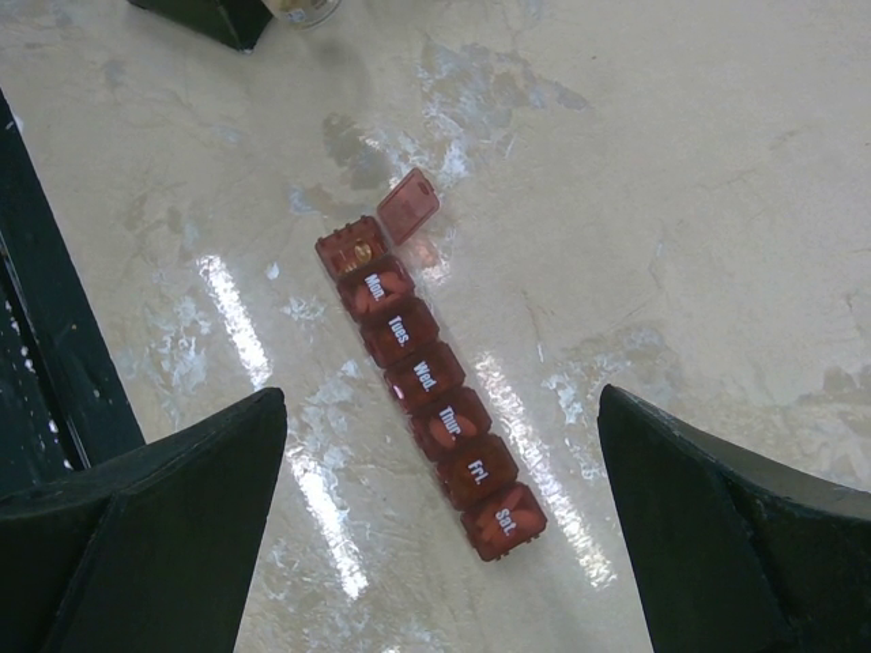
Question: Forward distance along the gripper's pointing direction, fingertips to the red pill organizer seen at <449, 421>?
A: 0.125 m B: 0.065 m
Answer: B: 0.065 m

